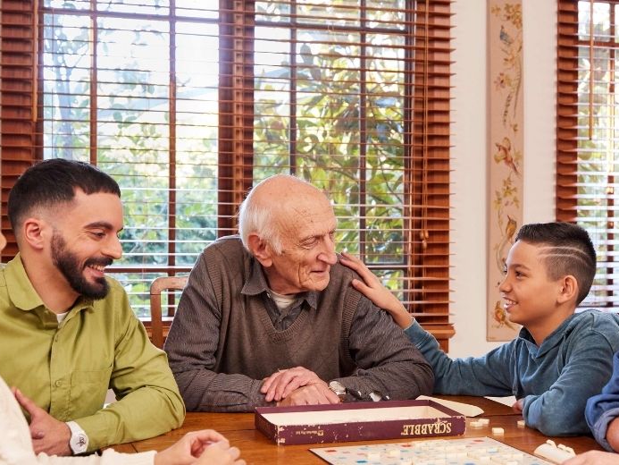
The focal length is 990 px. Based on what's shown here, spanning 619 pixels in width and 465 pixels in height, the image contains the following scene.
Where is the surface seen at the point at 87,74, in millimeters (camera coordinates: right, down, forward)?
(-938, -671, 4294)

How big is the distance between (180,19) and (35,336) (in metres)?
2.24

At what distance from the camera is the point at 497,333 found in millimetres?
4613

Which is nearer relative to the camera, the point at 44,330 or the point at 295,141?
the point at 44,330

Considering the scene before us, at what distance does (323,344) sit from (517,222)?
1930 mm

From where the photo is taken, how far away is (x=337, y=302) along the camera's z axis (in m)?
2.98

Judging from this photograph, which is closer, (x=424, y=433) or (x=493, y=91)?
(x=424, y=433)

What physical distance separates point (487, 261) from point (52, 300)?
101 inches

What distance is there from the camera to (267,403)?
2608mm

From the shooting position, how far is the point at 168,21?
14.3ft

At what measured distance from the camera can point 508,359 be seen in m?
2.75

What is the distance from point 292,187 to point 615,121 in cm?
242

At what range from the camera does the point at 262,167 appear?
4495 mm

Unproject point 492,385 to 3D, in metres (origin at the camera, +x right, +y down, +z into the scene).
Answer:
(0.52, 0.44, 2.80)

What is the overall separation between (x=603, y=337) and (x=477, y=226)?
7.16 feet

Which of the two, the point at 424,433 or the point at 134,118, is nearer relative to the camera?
the point at 424,433

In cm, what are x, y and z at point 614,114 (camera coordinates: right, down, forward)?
(150, -58, 475)

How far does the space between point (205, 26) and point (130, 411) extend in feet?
8.01

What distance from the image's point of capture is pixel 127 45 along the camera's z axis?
4324mm

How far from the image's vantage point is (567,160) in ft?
15.3

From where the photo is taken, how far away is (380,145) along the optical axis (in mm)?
4574
